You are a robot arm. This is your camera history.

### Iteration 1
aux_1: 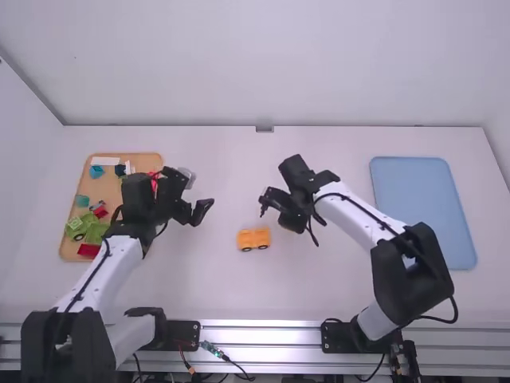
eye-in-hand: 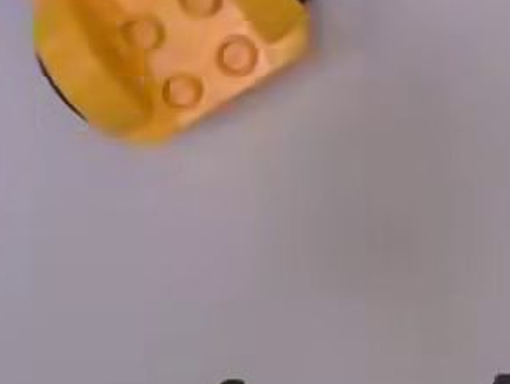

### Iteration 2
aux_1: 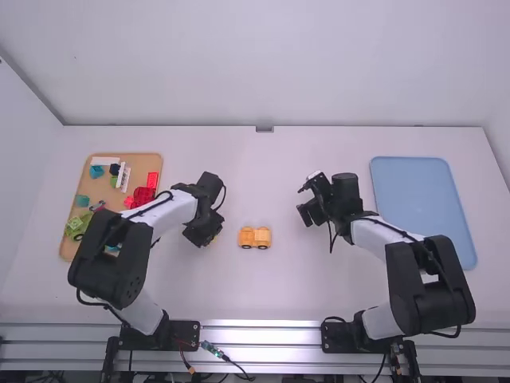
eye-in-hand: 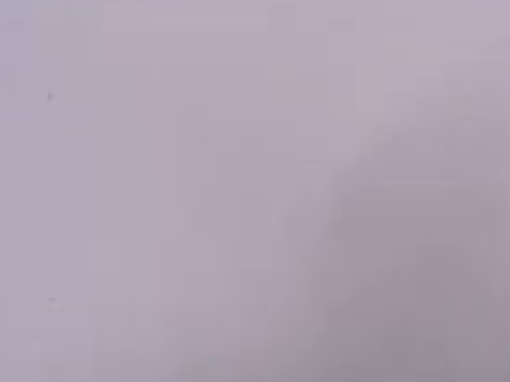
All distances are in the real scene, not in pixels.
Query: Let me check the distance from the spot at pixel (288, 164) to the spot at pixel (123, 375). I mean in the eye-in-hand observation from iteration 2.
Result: 6.3 cm
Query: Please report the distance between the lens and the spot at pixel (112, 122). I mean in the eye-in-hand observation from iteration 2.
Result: 18.8 cm
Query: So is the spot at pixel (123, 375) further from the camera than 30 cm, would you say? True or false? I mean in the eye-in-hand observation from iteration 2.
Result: false
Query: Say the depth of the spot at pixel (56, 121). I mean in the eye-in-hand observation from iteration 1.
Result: 19.2 cm
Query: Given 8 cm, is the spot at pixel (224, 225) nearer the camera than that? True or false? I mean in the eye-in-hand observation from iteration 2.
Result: false
